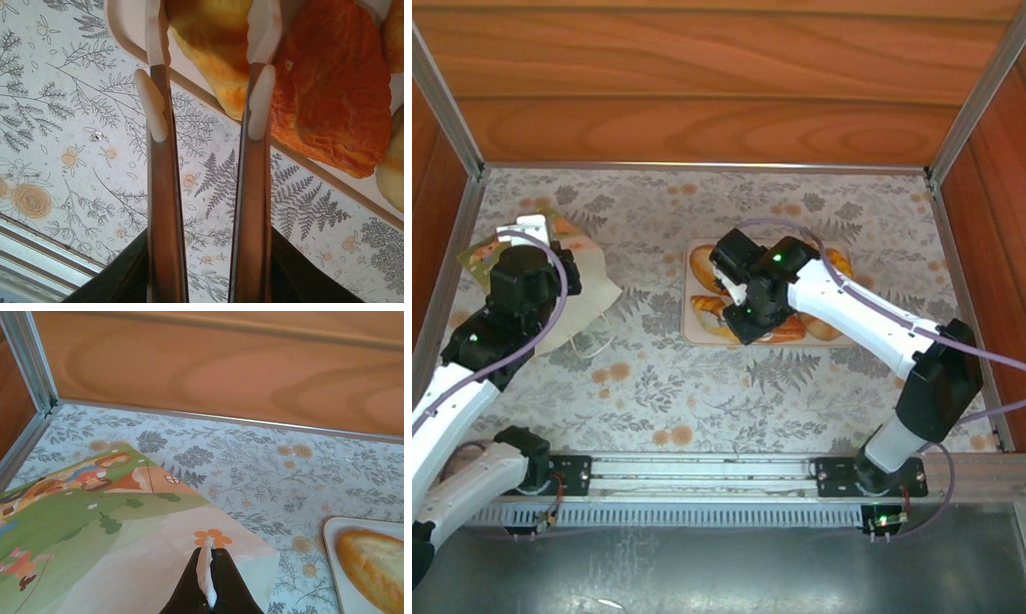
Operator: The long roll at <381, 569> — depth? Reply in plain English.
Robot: 33.8 cm or so.
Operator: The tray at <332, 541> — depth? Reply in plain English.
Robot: 41.2 cm or so.
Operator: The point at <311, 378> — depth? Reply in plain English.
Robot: 55.9 cm or so.
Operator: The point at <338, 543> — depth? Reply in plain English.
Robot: 39.7 cm or so.
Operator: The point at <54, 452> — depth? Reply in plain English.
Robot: 48.9 cm or so.
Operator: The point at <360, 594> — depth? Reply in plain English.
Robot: 36.3 cm or so.
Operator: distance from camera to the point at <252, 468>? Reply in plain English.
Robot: 50.8 cm.
